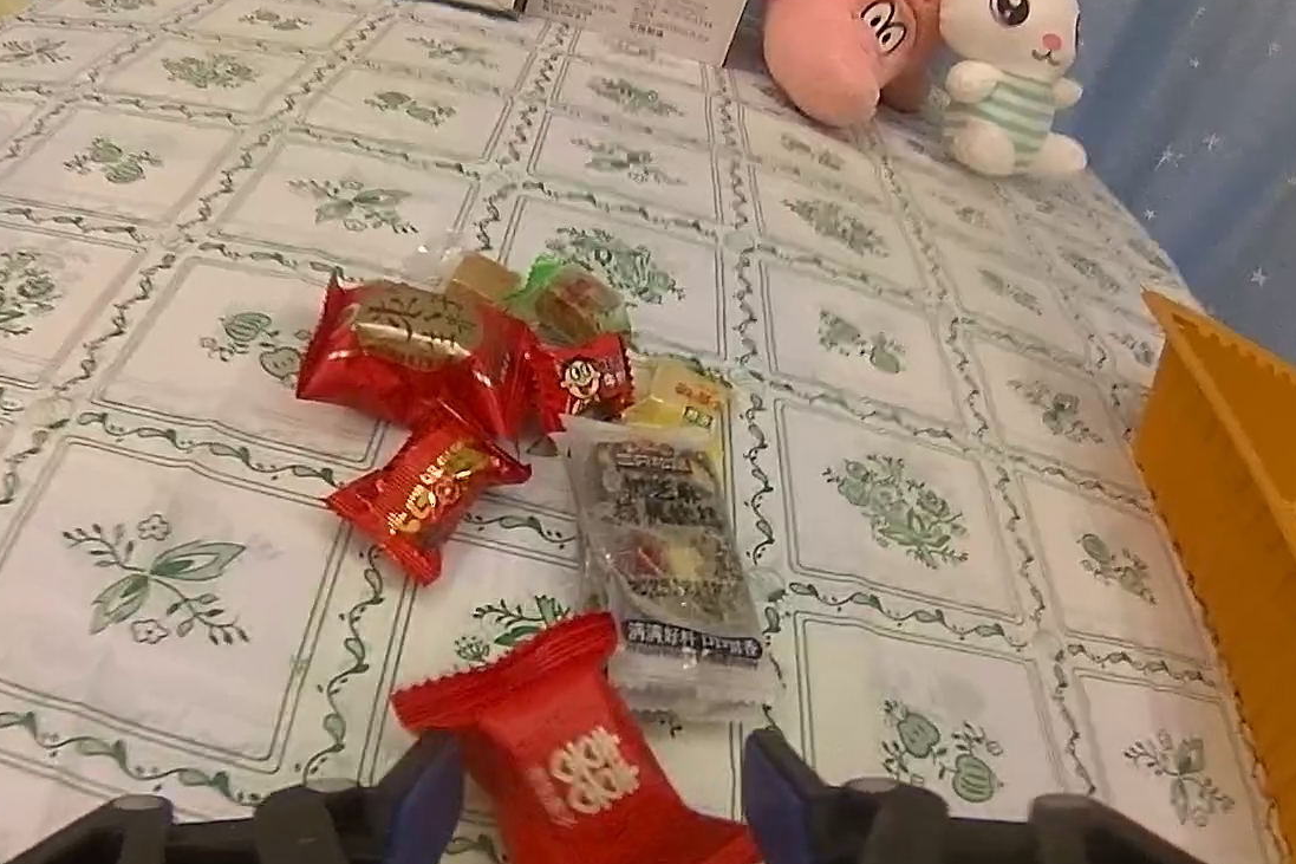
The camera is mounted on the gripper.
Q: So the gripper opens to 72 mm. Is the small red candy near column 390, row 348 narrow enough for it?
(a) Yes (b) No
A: (a) Yes
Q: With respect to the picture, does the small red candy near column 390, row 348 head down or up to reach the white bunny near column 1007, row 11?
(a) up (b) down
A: (a) up
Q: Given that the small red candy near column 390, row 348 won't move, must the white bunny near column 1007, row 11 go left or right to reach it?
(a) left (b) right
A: (a) left
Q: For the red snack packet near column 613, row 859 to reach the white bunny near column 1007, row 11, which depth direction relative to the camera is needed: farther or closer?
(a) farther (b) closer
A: (a) farther
